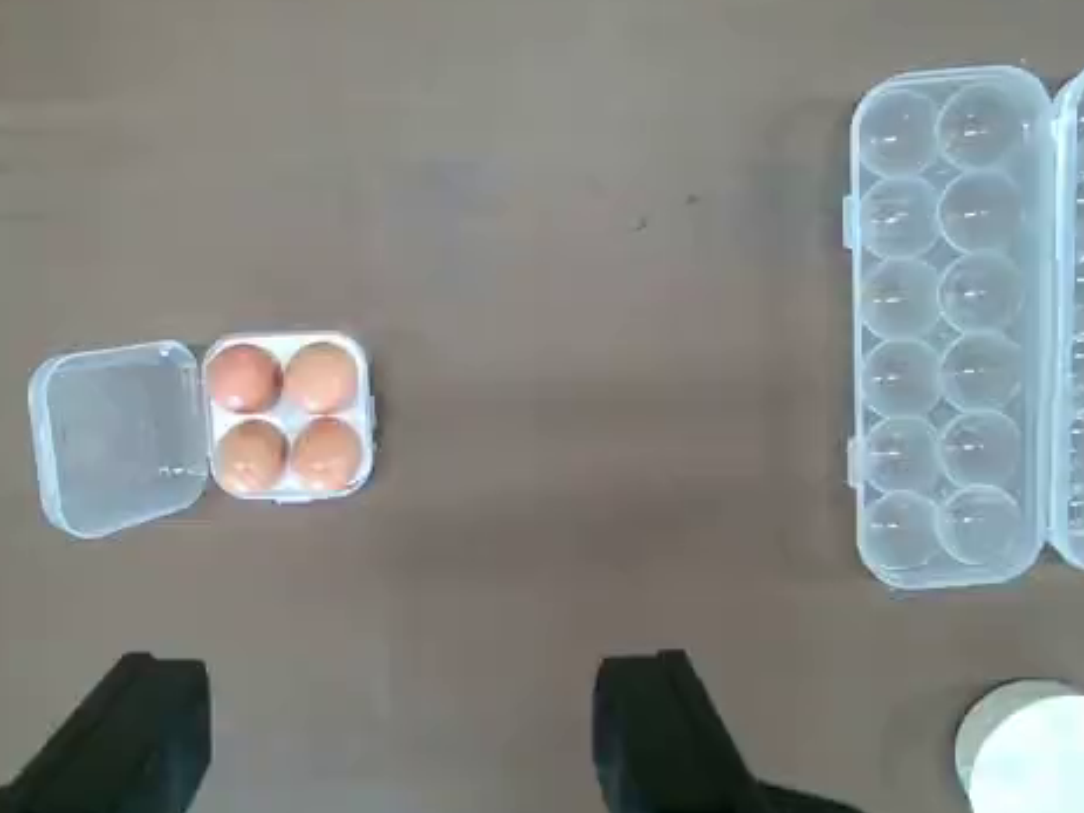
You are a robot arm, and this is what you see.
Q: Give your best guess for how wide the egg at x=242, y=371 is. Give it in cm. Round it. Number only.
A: 4
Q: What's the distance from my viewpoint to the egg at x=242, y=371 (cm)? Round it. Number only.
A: 53
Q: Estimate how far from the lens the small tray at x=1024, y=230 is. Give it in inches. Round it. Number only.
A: 21
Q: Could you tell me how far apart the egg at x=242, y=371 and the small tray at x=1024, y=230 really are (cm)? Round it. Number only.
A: 47
